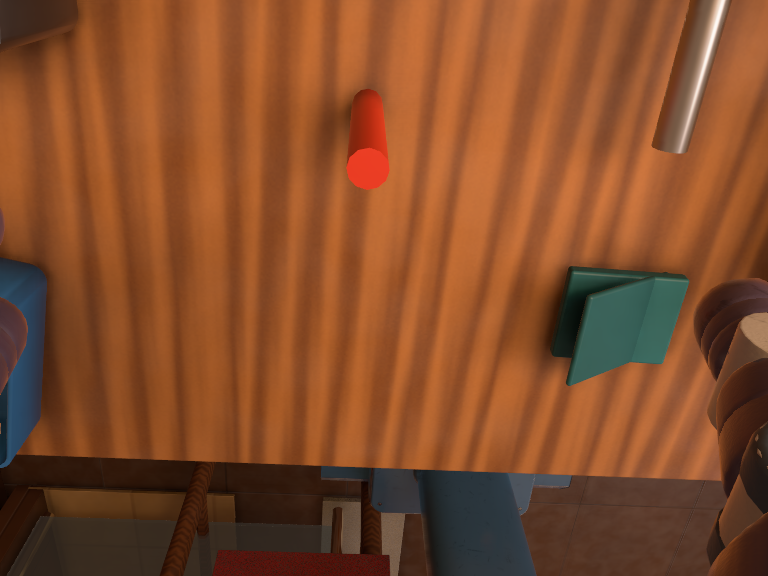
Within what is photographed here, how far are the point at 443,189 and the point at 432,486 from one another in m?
0.83

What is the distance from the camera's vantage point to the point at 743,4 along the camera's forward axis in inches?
12.64

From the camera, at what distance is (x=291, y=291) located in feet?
1.28

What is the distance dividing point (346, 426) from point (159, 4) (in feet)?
0.90

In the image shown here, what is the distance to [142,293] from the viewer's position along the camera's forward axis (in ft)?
1.27

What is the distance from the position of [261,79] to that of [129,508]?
1562 mm

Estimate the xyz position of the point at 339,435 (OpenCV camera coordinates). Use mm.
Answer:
(-30, 100, 441)

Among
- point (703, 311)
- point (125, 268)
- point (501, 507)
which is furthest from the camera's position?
point (501, 507)

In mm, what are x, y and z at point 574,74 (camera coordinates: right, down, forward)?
(98, -109, 335)

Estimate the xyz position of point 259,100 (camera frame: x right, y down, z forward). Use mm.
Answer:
(-64, -97, 337)

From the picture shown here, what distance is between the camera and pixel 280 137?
346 millimetres

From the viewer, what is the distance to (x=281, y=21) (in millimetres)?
319

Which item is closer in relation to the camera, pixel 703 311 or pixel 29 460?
pixel 703 311

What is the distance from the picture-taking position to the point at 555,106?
1.122 ft

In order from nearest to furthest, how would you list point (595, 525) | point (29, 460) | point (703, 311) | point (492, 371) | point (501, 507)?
point (703, 311) → point (492, 371) → point (501, 507) → point (29, 460) → point (595, 525)

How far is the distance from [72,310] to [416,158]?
0.22m

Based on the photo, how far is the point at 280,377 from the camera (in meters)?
0.42

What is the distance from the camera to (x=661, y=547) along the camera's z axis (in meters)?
1.76

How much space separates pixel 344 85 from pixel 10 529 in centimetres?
156.0

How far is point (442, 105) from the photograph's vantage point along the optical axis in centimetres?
34.0

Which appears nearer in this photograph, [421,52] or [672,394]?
[421,52]

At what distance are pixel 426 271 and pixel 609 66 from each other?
0.481ft

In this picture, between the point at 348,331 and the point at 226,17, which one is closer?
the point at 226,17
